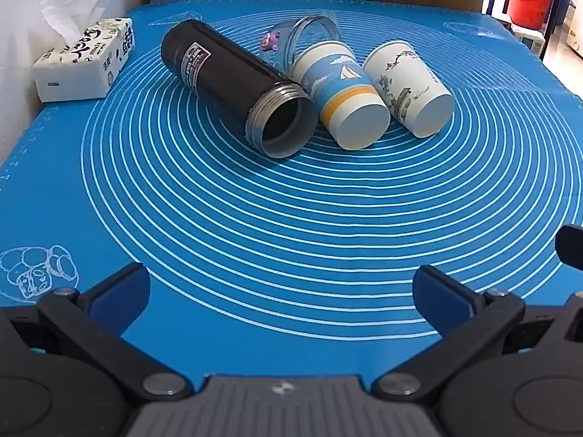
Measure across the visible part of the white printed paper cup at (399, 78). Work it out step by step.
Real span ~ 9.5 cm
Opposite edges: (374, 48), (441, 127)
Span in pixels = sqrt((441 - 374)**2 + (127 - 48)**2) = 104 px
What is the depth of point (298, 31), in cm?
35.7
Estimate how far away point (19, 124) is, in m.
0.368
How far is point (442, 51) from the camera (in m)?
0.501
